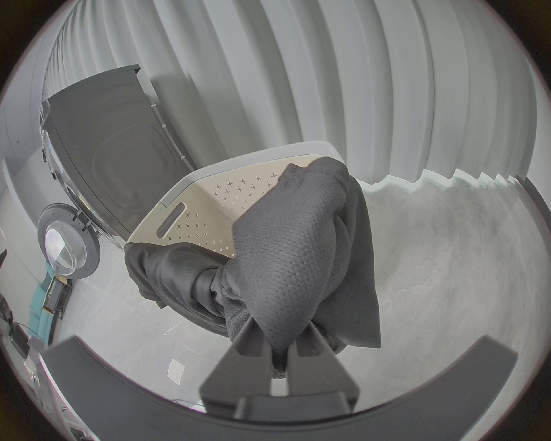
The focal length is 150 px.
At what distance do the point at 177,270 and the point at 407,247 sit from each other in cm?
61.2

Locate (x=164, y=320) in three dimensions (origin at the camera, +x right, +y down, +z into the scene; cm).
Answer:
(-47.0, 42.3, 46.0)

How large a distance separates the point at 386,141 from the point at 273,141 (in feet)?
1.62

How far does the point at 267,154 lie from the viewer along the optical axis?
29.9 centimetres

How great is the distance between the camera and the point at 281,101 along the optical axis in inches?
18.87

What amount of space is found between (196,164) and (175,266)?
68.3 cm

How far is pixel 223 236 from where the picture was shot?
1.578 ft

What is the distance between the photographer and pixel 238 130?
0.61 m

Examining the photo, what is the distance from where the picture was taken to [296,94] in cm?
47.5

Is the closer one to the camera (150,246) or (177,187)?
(150,246)

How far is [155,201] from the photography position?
1.473 ft

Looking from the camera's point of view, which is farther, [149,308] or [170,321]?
[149,308]

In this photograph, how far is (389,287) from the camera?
1.129ft

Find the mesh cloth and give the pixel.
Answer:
(286, 258)

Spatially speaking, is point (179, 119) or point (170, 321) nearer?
point (170, 321)

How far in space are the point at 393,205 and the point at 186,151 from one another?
0.98m

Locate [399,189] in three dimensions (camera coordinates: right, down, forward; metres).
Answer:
(0.589, -0.146, 0.588)

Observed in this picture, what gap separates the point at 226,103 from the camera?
51.9cm
